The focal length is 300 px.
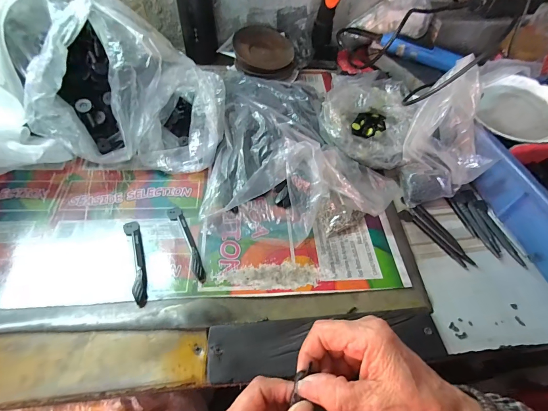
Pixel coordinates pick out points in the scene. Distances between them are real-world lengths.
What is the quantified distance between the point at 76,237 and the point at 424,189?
439mm

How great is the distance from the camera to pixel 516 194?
36.4cm

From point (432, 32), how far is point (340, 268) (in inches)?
22.09

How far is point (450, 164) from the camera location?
392 mm

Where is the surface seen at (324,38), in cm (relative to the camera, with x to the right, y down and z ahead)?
(10.5, -34.6, 61.5)

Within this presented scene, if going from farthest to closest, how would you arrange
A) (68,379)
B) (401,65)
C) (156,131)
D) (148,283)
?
(401,65), (156,131), (148,283), (68,379)

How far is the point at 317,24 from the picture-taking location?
60.5 centimetres

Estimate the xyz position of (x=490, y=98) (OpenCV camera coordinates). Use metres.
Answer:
(0.328, -0.162, 0.446)

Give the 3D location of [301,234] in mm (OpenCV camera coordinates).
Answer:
(33, 36, 363)

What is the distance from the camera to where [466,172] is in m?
0.39

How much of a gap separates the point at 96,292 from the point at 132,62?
264mm

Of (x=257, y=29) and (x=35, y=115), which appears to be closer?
(x=35, y=115)

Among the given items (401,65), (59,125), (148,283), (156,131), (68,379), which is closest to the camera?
(68,379)

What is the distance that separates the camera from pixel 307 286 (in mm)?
326

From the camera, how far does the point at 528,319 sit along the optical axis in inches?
12.75

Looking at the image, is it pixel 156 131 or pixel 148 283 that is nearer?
pixel 148 283

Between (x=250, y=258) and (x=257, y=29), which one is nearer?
(x=250, y=258)

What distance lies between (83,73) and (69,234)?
0.24 m

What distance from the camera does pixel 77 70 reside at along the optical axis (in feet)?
1.40

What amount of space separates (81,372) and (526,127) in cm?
60.5

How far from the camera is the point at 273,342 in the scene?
28.2 cm

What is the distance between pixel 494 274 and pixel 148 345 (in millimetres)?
391

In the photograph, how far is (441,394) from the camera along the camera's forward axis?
0.660 ft
